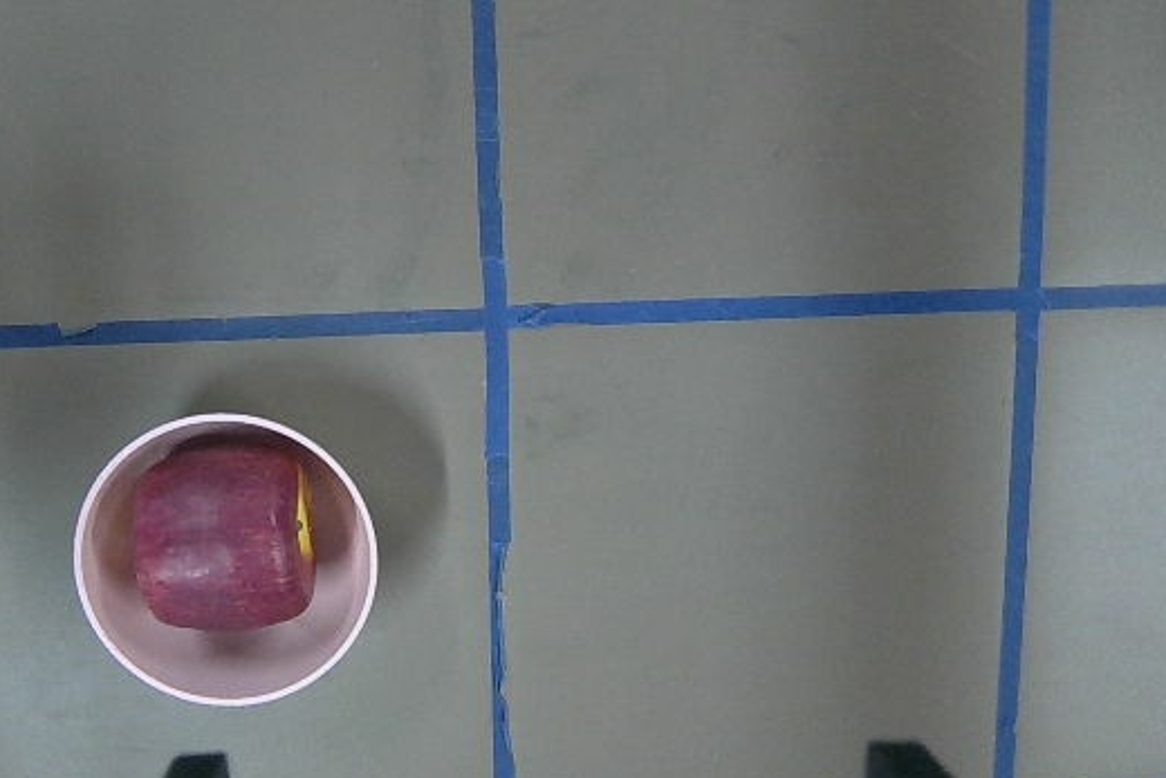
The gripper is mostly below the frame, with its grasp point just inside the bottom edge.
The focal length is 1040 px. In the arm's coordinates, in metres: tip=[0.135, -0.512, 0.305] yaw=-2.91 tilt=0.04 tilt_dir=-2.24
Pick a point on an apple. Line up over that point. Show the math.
Apple: at (223, 512)
Going straight down, the gripper lands at: (477, 472)
Gap right in the image ~ -0.100 m
Gap up in the image ~ -0.003 m
Image right, in the arm's axes = (cos(yaw), sin(yaw)) = (cos(-2.91), sin(-2.91)) = (-0.973, -0.230)
Image up, in the arm's axes = (-sin(yaw), cos(yaw)) = (0.230, -0.973)
Move = gap right * image right + gap up * image up = -0.100 * (-0.973, -0.230) + (-0.003) * (0.230, -0.973) = (0.097, 0.026) m
New position = tip + move = (0.135, -0.512) + (0.097, 0.026) = (0.232, -0.486) m
Length of the move = sqrt(0.097**2 + 0.026**2) = 0.100 m
Lined up already (within 0.02 m)? 0.100 >= 0.02, so no
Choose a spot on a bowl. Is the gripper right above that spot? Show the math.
Bowl: at (193, 664)
Going straight down, the gripper lands at: (477, 472)
Gap right in the image ~ -0.121 m
Gap up in the image ~ -0.071 m
Image right, in the arm's axes = (cos(yaw), sin(yaw)) = (cos(-2.91), sin(-2.91)) = (-0.973, -0.230)
Image up, in the arm's axes = (-sin(yaw), cos(yaw)) = (0.230, -0.973)
Move = gap right * image right + gap up * image up = -0.121 * (-0.973, -0.230) + (-0.071) * (0.230, -0.973) = (0.101, 0.097) m
New position = tip + move = (0.135, -0.512) + (0.101, 0.097) = (0.236, -0.415) m
Length of the move = sqrt(0.101**2 + 0.097**2) = 0.140 m
Lined up (within 0.02 m)? 0.140 >= 0.02, so no
